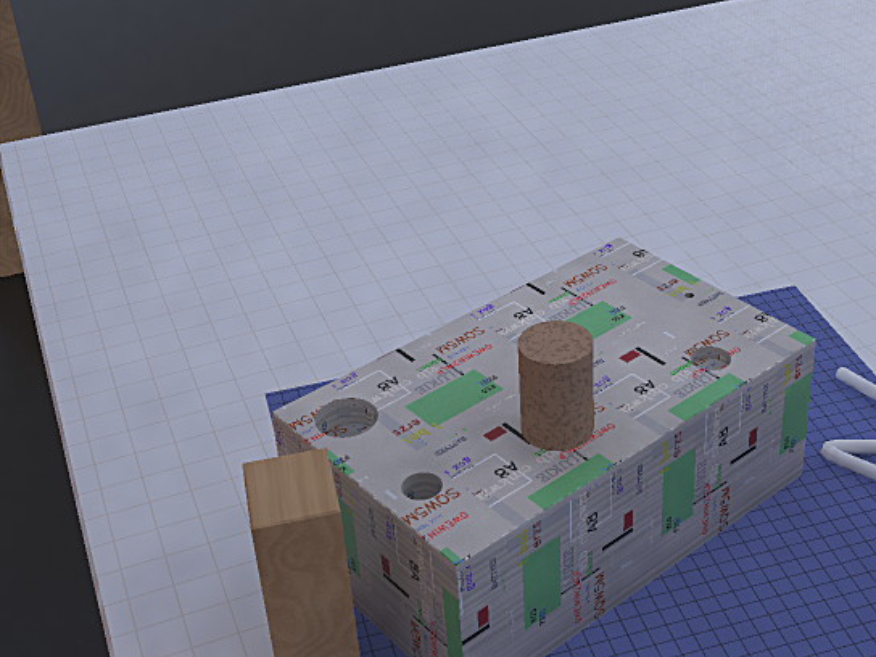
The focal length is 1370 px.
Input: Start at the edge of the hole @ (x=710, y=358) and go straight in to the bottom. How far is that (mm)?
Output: 7
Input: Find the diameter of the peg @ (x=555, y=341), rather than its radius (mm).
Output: 29
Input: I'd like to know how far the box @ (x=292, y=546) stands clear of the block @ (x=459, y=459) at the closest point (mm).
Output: 11
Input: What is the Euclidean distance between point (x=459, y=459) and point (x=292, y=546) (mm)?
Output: 82
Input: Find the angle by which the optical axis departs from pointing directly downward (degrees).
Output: 56
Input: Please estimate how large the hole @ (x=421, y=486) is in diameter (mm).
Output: 16
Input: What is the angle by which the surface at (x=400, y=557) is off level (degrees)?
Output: 90
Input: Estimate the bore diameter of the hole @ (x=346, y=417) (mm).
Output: 26
